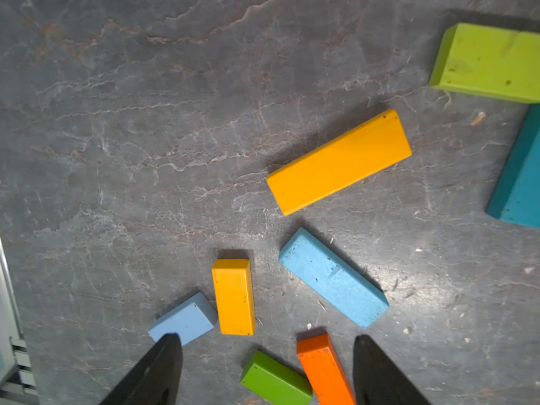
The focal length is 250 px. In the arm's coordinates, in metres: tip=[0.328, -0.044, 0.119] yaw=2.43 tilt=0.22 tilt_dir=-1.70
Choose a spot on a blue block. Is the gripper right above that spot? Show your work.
Blue block: pixel (308, 257)
Where the gripper would land: (282, 233)
Offset right in the image ≈ 0.020 m
Offset up in the image ≈ -0.012 m
Image right, in the arm's axes = (cos(yaw), sin(yaw)) = (cos(2.43), sin(2.43)) = (-0.757, 0.653)
Image up, in the arm's axes = (-sin(yaw), cos(yaw)) = (-0.653, -0.757)
Move = offset right × image right + offset up × image up = 0.020 × (-0.757, 0.653) + (-0.012) × (-0.653, -0.757) = (-0.007, 0.022) m
New position = tip + move = (0.328, -0.044) + (-0.007, 0.022) = (0.321, -0.022) m
Distance to move = √((-0.007)² + 0.022²) = 0.023 m
Lined up (within 0.02 m)? 0.023 ≥ 0.02, so no
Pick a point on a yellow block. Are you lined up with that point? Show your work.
Yellow block: pixel (371, 147)
Where the gripper would land: (282, 233)
Offset right in the image ≈ 0.056 m
Offset up in the image ≈ 0.063 m
Image right, in the arm's axes = (cos(yaw), sin(yaw)) = (cos(2.43), sin(2.43)) = (-0.757, 0.653)
Image up, in the arm's axes = (-sin(yaw), cos(yaw)) = (-0.653, -0.757)
Move = offset right × image right + offset up × image up = 0.056 × (-0.757, 0.653) + 0.063 × (-0.653, -0.757) = (-0.084, -0.011) m
New position = tip + move = (0.328, -0.044) + (-0.084, -0.011) = (0.244, -0.055) m
Distance to move = √((-0.084)² + (-0.011)²) = 0.085 m
Lined up (within 0.02 m)? 0.085 ≥ 0.02, so no
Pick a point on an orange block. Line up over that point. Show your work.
Orange block: pixel (315, 351)
Where the gripper would land: (282, 233)
Offset right in the image ≈ 0.029 m
Offset up in the image ≈ -0.092 m
Image right, in the arm's axes = (cos(yaw), sin(yaw)) = (cos(2.43), sin(2.43)) = (-0.757, 0.653)
Image up, in the arm's axes = (-sin(yaw), cos(yaw)) = (-0.653, -0.757)
Move = offset right × image right + offset up × image up = 0.029 × (-0.757, 0.653) + (-0.092) × (-0.653, -0.757) = (0.038, 0.089) m
New position = tip + move = (0.328, -0.044) + (0.038, 0.089) = (0.366, 0.045) m
Distance to move = √(0.038² + 0.089²) = 0.097 m
Lined up before the move (within 0.02 m)? 0.097 ≥ 0.02, so no
